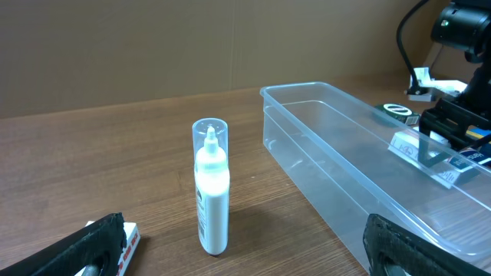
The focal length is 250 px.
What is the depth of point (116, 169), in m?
0.367
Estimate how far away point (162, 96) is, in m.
0.583
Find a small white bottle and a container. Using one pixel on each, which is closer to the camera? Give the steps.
Small white bottle: pixel (210, 129), depth ≈ 20.5 cm
Container: pixel (358, 175), depth ≈ 22.8 cm
Compare the depths: 20.5 < 22.8
Closer to the camera: small white bottle
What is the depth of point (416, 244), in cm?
6.8
